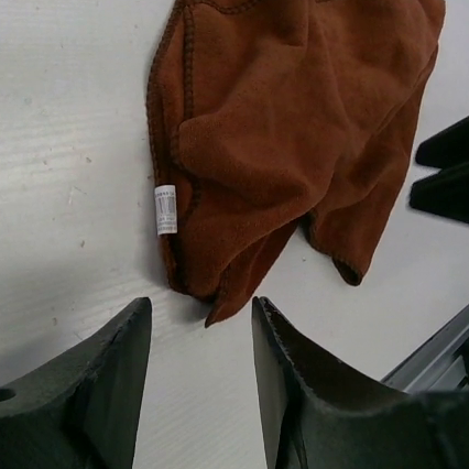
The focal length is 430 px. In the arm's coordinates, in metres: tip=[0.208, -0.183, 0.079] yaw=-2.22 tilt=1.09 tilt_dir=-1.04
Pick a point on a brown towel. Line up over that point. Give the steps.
Brown towel: pixel (291, 71)
Going straight down, the gripper lands at: (117, 296)
Error right in the image ≈ 0.087 m
Error up in the image ≈ 0.127 m
Image right, in the arm's axes = (cos(yaw), sin(yaw)) = (cos(-2.22), sin(-2.22)) = (-0.605, -0.797)
Image up, in the arm's axes = (-sin(yaw), cos(yaw)) = (0.797, -0.605)
Move = error right × image right + error up × image up = 0.087 × (-0.605, -0.797) + 0.127 × (0.797, -0.605) = (0.049, -0.146) m
New position = tip + move = (0.208, -0.183) + (0.049, -0.146) = (0.257, -0.329) m
Length of the move = √(0.049² + (-0.146)²) = 0.154 m
Lined up before the move (within 0.02 m)? 0.154 ≥ 0.02, so no
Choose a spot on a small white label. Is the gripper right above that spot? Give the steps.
Small white label: pixel (166, 210)
Going straight down, the gripper lands at: (117, 296)
Error right in the image ≈ 0.019 m
Error up in the image ≈ 0.042 m
Image right, in the arm's axes = (cos(yaw), sin(yaw)) = (cos(-2.22), sin(-2.22)) = (-0.605, -0.797)
Image up, in the arm's axes = (-sin(yaw), cos(yaw)) = (0.797, -0.605)
Move = error right × image right + error up × image up = 0.019 × (-0.605, -0.797) + 0.042 × (0.797, -0.605) = (0.022, -0.041) m
New position = tip + move = (0.208, -0.183) + (0.022, -0.041) = (0.230, -0.224) m
Length of the move = √(0.022² + (-0.041)²) = 0.047 m
Lined up (within 0.02 m)? 0.047 ≥ 0.02, so no
